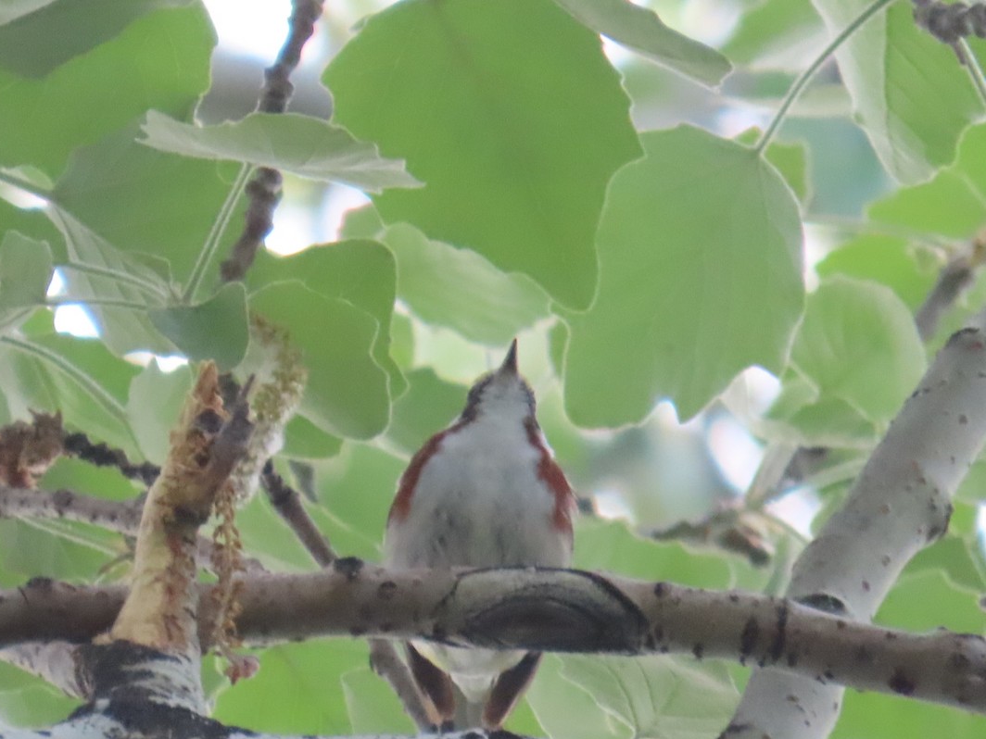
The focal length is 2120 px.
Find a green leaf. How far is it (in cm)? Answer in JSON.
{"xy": [685, 280], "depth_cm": 54.0}
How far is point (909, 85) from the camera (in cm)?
54.0
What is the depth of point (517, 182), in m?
0.49
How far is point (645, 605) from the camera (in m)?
0.41
